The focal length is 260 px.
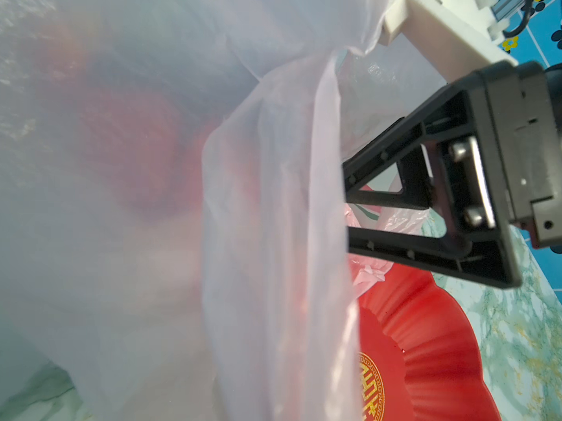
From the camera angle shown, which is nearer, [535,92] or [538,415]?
[535,92]

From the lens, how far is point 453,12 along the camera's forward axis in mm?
110

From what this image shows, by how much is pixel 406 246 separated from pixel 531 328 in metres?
0.53

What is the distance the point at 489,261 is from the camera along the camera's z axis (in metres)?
0.09

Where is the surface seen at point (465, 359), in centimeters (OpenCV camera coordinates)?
(18.7, 14.1, 26.1)

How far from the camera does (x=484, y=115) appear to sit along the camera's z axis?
0.262ft

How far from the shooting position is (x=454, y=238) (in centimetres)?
9.1

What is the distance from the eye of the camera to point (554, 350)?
1.426 ft

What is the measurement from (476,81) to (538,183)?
0.131ft

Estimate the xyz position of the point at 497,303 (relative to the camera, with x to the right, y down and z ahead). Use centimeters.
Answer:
(34.9, 14.0, 40.5)

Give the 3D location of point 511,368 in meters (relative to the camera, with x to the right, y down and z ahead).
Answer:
(0.323, 0.208, 0.357)

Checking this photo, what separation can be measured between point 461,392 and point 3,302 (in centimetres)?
35.6

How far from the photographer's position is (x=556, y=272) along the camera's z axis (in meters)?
0.56

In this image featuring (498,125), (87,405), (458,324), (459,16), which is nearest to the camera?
(498,125)

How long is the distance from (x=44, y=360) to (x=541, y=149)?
25.1 cm

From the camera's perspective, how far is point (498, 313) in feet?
1.29

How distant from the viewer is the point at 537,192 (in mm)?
84

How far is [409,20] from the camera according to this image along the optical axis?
0.12 metres

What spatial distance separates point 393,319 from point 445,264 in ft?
0.72

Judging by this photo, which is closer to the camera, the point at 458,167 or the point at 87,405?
the point at 458,167

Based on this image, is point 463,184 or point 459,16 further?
point 459,16

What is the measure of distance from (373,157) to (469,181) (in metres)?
0.03

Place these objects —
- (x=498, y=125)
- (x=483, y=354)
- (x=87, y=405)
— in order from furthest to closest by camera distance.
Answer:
(x=483, y=354), (x=87, y=405), (x=498, y=125)
